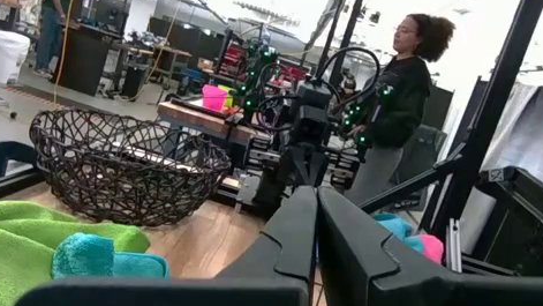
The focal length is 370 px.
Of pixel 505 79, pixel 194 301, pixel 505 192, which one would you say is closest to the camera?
pixel 194 301

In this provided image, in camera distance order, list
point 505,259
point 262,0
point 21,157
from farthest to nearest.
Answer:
point 262,0, point 505,259, point 21,157

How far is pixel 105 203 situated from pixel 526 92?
3708 mm

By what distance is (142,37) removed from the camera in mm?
5271

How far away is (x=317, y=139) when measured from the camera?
1.977 feet

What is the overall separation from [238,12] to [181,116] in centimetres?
375.5

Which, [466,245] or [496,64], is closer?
[496,64]

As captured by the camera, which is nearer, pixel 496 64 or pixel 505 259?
pixel 496 64

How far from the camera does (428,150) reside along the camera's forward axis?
10.225ft

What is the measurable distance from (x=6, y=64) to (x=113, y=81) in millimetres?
1247

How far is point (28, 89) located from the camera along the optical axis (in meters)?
4.607

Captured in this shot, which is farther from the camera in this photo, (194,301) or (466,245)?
(466,245)

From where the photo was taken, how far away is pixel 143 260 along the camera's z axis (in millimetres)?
411

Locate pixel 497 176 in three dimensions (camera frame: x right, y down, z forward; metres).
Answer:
(0.598, 0.061, 0.962)

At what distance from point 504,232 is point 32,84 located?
5.430 metres

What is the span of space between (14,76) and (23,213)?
512.1 cm

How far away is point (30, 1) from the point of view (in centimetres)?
470.7

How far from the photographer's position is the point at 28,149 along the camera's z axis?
60.3 cm

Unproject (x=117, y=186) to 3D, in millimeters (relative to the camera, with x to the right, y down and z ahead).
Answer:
(-213, 46, 525)

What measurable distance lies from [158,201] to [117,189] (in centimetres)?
5.9

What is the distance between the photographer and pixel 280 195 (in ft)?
2.495

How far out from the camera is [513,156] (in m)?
3.041

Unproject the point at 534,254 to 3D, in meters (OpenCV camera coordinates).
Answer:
(0.566, 0.219, 0.784)
